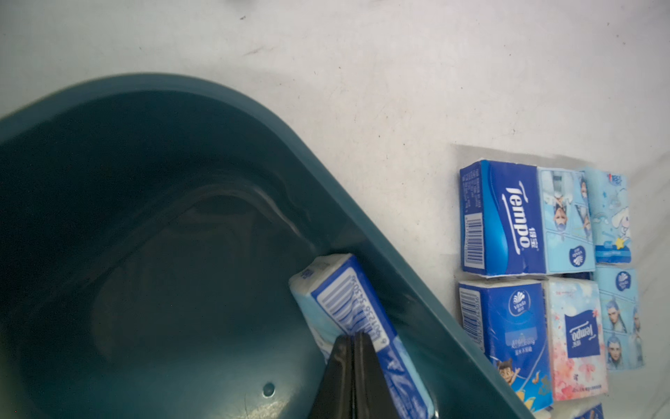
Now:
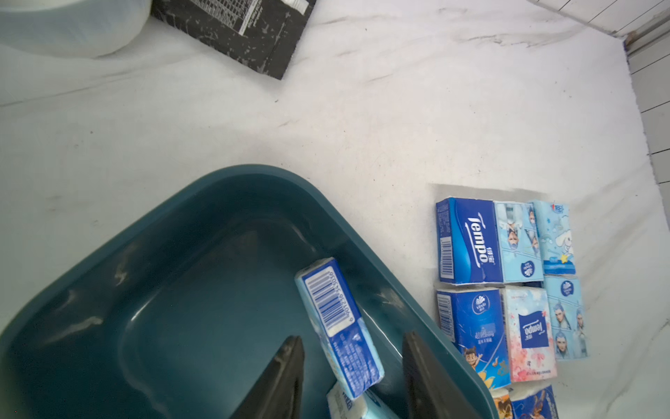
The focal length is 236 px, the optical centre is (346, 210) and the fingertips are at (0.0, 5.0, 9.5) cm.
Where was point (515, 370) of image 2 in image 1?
[559, 386]
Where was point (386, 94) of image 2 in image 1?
[398, 21]
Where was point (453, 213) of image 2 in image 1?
[487, 182]
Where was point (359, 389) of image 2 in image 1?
out of view
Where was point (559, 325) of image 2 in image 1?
[612, 328]
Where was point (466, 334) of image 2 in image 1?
[499, 343]
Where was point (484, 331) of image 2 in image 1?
[523, 338]
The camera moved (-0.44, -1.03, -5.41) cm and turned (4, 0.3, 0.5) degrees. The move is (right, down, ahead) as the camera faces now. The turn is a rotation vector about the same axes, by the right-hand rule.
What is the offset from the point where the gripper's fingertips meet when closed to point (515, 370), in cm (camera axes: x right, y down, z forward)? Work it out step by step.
Match in image 1: (559, 386)
Lens distortion: small
Without the rotation = (559, 386) rotated by (-4, -0.3, -0.5) degrees = (570, 410)
Disparity in x = 570 - 515 = 55 px
Pixels from centre = 570 - 346 = 224 px
Depth = (focal length * move right - pixels from centre * move ahead) / disparity = (236 * (-0.44) - 224 * (-5.41)) / 55 = (-103.84 - (-1211.84)) / 55 = 1108 / 55 = 20.1 cm
Right of the camera: about 14.4 cm
Down from the camera: about 12.8 cm
From the fingertips = (right, down, depth) - fingertips = (14.4, 12.8, 20.1) - (0.0, 5.0, 9.5) = (14.4, 7.8, 10.6) cm
Would closing now pinch that exact spot? no
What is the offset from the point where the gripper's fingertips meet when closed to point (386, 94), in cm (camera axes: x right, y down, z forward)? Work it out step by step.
Match in image 1: (398, 21)
Lens distortion: small
Without the rotation = (398, 21) rotated by (-4, -0.3, -0.5) degrees = (393, 46)
Disparity in y = 46 - 94 = -48 px
Pixels from centre = 46 - 210 = -164 px
Depth = (focal length * move down - pixels from centre * move ahead) / disparity = (236 * (-1.03) - (-164) * (-5.41)) / (-48) = (-243.08 - 887.24) / (-48) = -1130.32 / (-48) = 23.5 cm
Right of the camera: about 4.0 cm
Down from the camera: about -10.8 cm
From the fingertips = (right, down, depth) - fingertips = (4.0, -10.8, 23.5) - (0.0, 5.0, 9.5) = (4.0, -15.8, 14.0) cm
Would closing now pinch that exact spot? no
